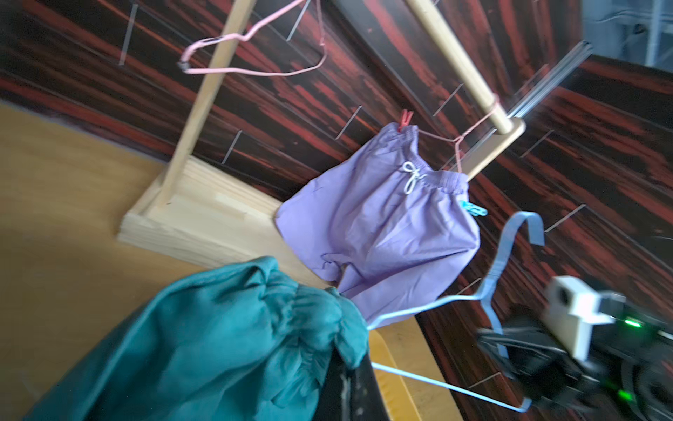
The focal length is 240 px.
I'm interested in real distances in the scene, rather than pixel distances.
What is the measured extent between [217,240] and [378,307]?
0.364m

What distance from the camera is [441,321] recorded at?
817 millimetres

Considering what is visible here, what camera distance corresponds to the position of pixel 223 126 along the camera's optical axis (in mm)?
566

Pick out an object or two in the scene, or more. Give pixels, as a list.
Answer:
- fabric (255, 328)

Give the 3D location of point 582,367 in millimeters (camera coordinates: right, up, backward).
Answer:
(270, -165, -268)

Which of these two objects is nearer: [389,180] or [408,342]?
[389,180]

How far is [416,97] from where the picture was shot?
2.181 feet

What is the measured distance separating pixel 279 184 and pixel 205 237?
28.2 centimetres

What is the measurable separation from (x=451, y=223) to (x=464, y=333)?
1.665 ft

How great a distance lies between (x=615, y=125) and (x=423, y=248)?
66.6cm

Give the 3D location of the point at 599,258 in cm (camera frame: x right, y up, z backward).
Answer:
(63.8, -10.4, -58.9)

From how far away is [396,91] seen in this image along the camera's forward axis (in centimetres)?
63.4

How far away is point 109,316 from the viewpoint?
12.83 inches

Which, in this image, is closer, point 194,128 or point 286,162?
point 194,128

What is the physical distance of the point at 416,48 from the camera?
575 millimetres

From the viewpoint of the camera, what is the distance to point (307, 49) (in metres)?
0.511

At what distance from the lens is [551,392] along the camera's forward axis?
10.64 inches

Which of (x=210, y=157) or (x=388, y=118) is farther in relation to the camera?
(x=388, y=118)
